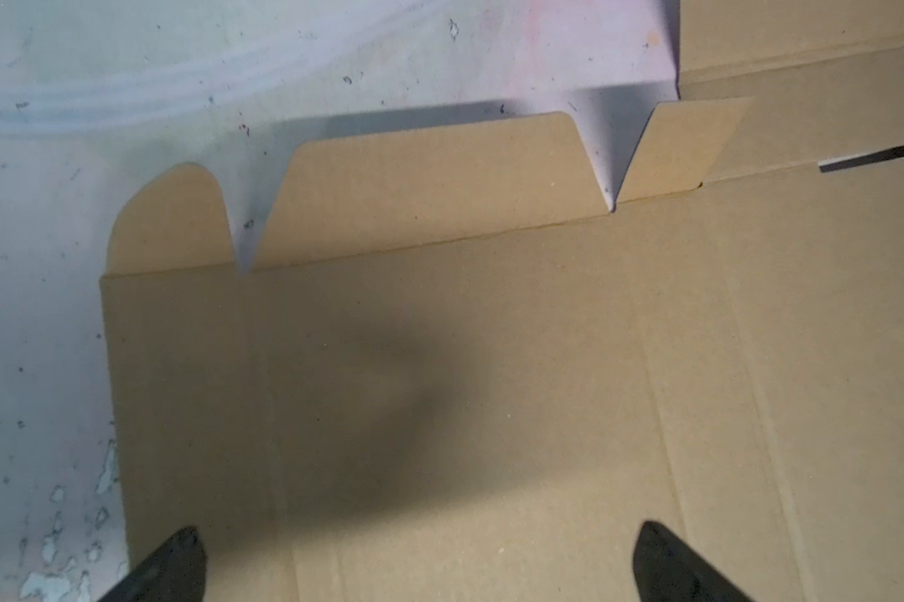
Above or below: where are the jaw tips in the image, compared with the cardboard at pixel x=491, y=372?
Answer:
In the image, the jaw tips are below the cardboard at pixel x=491, y=372.
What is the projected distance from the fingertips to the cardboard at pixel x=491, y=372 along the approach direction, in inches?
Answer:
That'd be 2.7 inches.
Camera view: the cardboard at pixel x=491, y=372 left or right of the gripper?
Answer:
The cardboard at pixel x=491, y=372? right.
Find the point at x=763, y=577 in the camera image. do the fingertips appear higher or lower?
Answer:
In the camera image, the fingertips appear higher than the point at x=763, y=577.
